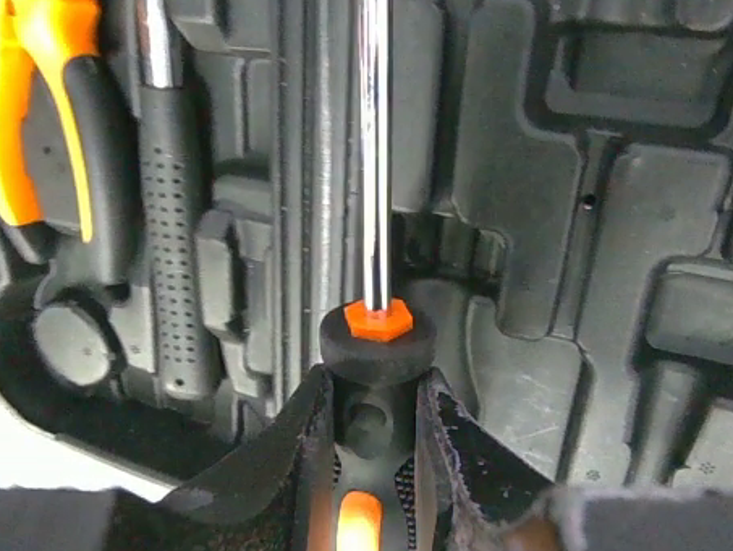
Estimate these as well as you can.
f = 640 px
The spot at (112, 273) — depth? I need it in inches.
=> Looks like 8.1in.
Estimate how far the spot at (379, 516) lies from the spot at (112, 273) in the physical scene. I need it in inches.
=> Just about 4.7in.
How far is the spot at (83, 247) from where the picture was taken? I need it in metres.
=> Maybe 0.223m.
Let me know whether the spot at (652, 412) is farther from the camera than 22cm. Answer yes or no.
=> No.
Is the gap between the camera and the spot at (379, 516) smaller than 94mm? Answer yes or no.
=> No.
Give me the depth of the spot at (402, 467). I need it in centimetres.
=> It's roughly 13.7cm from the lens.
